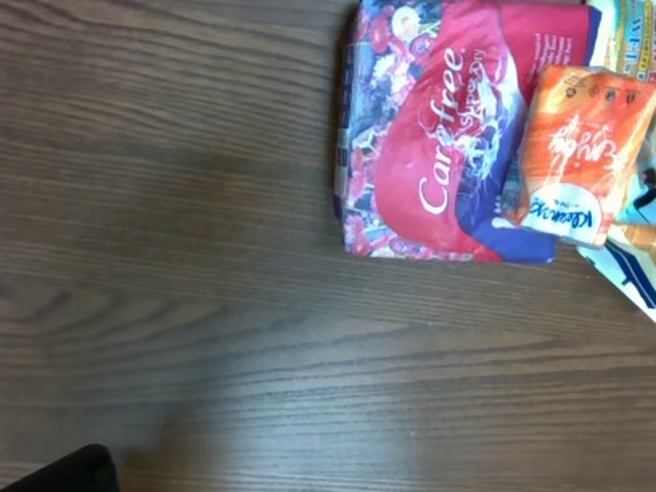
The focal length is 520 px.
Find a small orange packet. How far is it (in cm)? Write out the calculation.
Location: (592, 110)
Edges: (554, 234), (604, 72)
Span in the image = sqrt((604 - 554)^2 + (234 - 72)^2) = 170 px
Real span ≈ 7.4 cm
Depth = focal length * real span / span in the image = 520 * 7.4 / 170 = 22.6 cm
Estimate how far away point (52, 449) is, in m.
0.337
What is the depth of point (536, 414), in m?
0.377
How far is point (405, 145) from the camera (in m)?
0.253
